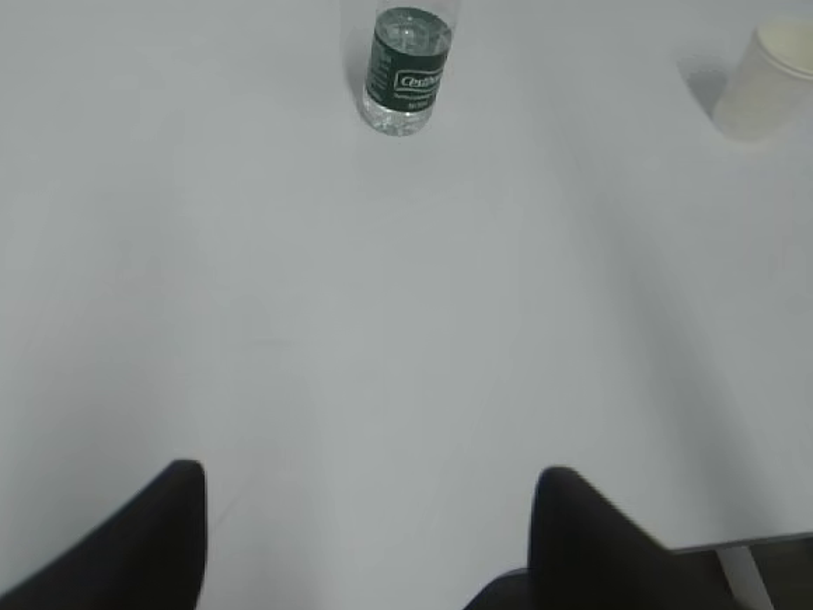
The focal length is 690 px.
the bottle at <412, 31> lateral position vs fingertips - right 0.030 metres
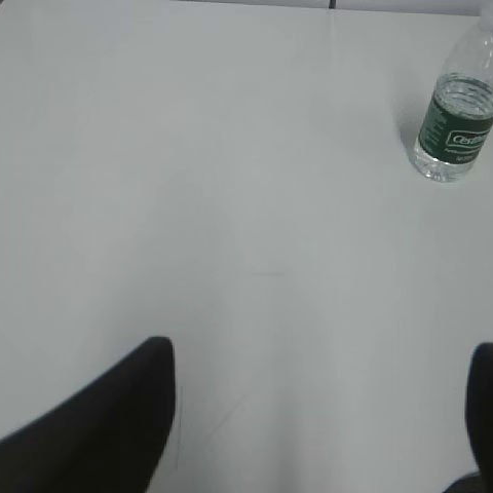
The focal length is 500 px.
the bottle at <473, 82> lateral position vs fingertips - right 0.124 metres
